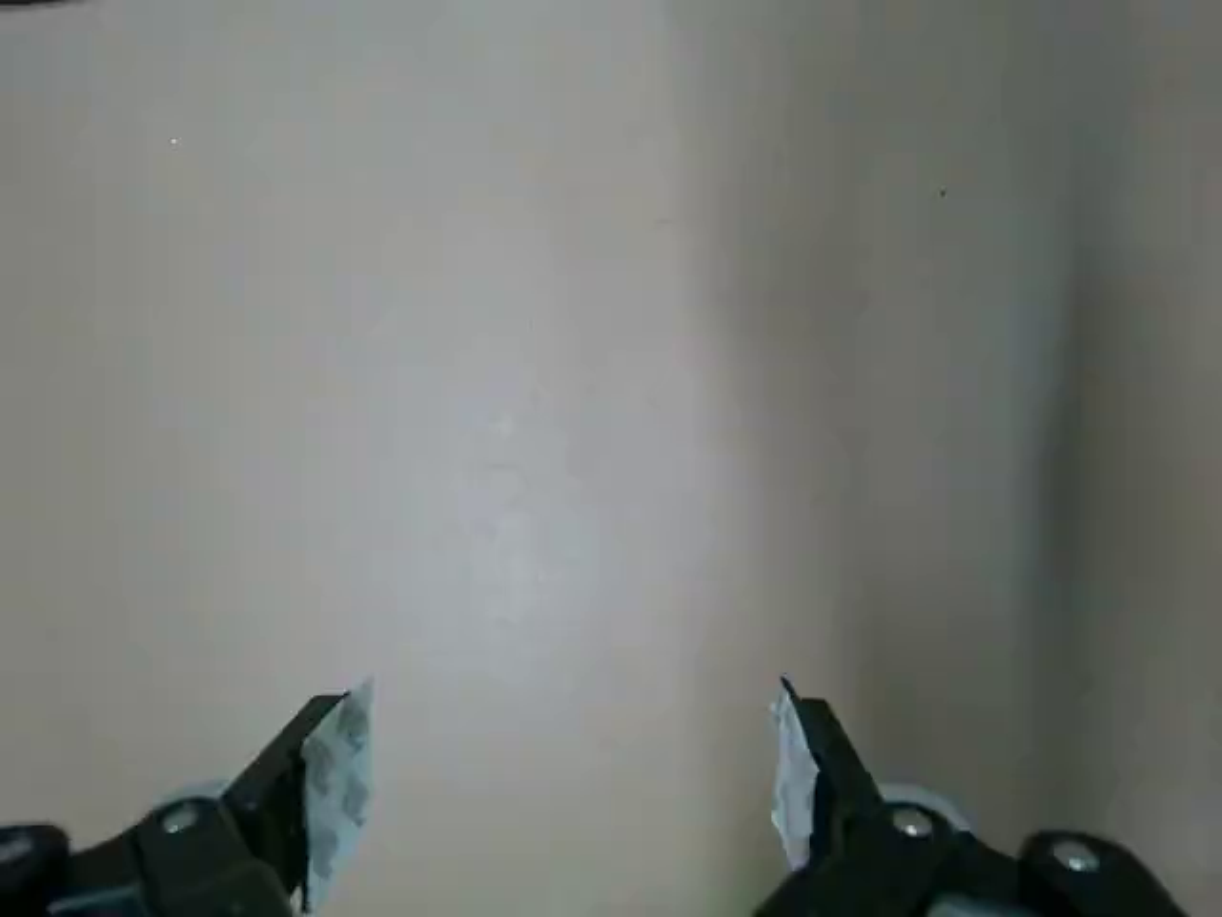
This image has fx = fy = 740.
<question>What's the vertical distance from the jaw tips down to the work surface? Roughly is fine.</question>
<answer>The drop is 41 centimeters.</answer>
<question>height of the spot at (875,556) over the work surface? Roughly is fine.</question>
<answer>Its height is 0 centimeters.</answer>
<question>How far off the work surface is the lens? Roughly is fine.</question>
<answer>The camera is at 55 centimeters.</answer>
